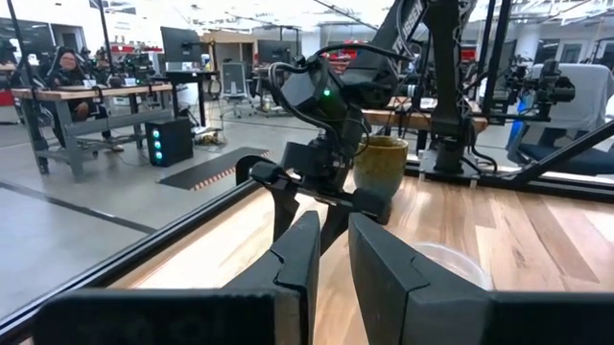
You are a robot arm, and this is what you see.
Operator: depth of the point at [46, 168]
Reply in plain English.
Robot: 359 cm or so.
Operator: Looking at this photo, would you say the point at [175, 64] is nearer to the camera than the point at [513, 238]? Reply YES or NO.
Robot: NO
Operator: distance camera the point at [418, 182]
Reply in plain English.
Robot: It's roughly 80 cm from the lens.
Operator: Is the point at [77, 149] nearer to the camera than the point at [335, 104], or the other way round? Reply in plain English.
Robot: The point at [335, 104], I think.
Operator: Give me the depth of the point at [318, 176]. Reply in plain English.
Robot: 37 cm.
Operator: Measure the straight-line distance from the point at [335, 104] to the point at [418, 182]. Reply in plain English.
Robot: Best guess: 51 cm.
